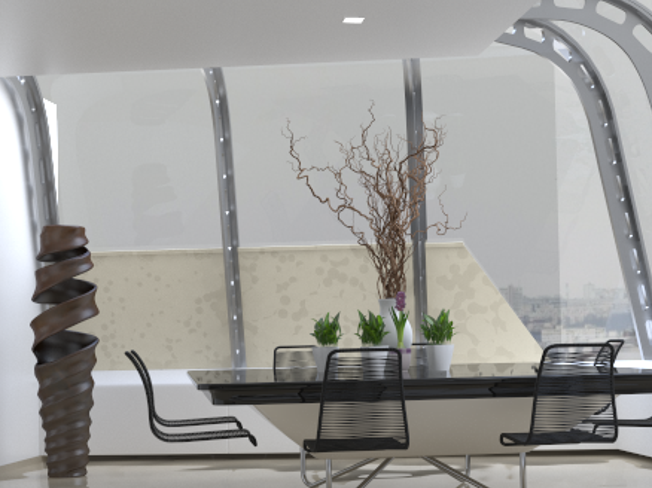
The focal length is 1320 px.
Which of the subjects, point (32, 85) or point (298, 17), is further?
point (32, 85)

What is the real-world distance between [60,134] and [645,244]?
15.8 feet

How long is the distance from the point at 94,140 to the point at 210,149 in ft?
3.17

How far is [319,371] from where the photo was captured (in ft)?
26.0

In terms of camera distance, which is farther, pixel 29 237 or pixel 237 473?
pixel 29 237

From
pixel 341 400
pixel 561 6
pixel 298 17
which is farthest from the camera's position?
pixel 561 6

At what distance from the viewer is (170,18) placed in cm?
801

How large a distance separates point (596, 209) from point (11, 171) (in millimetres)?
4628

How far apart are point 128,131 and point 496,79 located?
2999 millimetres

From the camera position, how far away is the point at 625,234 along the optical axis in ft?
34.6

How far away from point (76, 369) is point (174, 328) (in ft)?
5.63

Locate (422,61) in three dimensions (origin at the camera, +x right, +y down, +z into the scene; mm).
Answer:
(742, -1405, 10261)

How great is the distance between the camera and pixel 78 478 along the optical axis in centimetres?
940

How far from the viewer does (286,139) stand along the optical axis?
10.7 metres

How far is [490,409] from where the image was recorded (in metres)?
6.77

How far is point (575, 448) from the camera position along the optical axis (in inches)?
402

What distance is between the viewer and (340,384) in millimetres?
6284

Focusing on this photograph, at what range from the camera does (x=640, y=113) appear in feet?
32.0

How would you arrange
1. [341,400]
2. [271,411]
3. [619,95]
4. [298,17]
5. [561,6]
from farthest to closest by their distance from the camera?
[619,95], [561,6], [298,17], [271,411], [341,400]

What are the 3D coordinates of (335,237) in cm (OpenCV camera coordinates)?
(8, -5, 1083)

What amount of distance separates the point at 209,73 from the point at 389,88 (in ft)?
4.65

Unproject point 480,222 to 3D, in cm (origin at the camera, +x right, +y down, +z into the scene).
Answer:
(125, -17, 1067)

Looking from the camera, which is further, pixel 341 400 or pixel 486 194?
pixel 486 194
